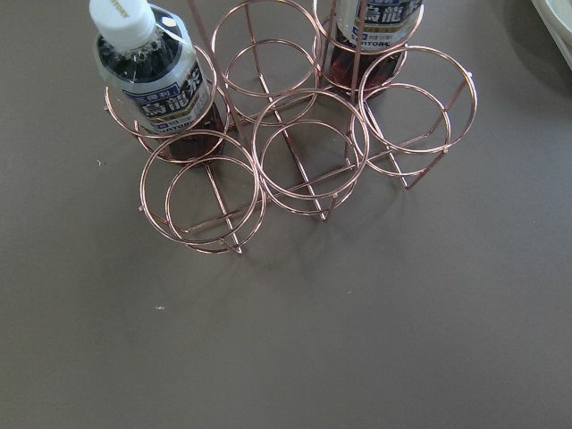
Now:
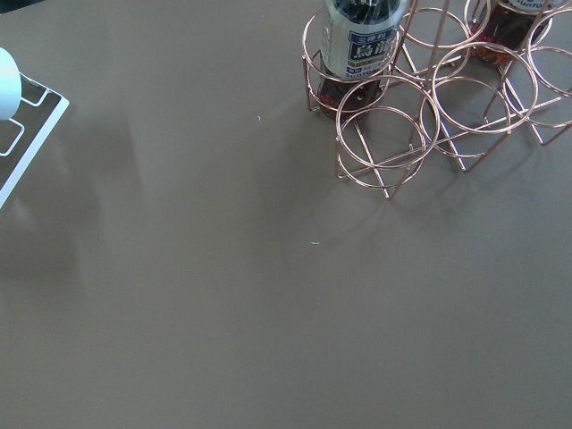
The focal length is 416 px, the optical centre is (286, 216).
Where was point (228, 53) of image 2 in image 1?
[66, 87]
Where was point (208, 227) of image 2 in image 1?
[40, 294]
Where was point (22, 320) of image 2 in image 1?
out of view
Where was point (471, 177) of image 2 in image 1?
[332, 225]
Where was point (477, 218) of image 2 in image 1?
[338, 272]
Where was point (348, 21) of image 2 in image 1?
[116, 78]
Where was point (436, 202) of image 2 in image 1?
[294, 255]
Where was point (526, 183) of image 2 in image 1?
[390, 231]
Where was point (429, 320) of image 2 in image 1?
[284, 391]
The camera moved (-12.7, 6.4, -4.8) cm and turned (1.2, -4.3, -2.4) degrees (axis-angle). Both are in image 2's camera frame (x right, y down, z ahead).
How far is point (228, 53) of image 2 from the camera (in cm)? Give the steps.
Match in image 1: (66, 87)
Lens distortion: small
Without the rotation = (66, 87) rotated by (-1.2, 4.3, 2.4) degrees = (111, 93)
Parallax in x = 111 - 228 = -117 px
Pixels from centre = 111 - 286 = -175 px
Depth = (focal length * move right - pixels from centre * move ahead) / parallax = (416 * (-12.7) - (-175) * (-4.8)) / (-117) = (-5283.2 - 840) / (-117) = -6123.2 / (-117) = 52.3 cm
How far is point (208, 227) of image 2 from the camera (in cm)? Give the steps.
Match in image 1: (40, 294)
Lens distortion: small
Without the rotation = (40, 294) rotated by (-1.2, 4.3, 2.4) degrees = (77, 290)
Parallax in x = 77 - 208 = -131 px
Pixels from centre = 77 - 286 = -209 px
Depth = (focal length * move right - pixels from centre * move ahead) / parallax = (416 * (-12.7) - (-209) * (-4.8)) / (-131) = (-5283.2 - 1003.2) / (-131) = -6286.4 / (-131) = 48.0 cm
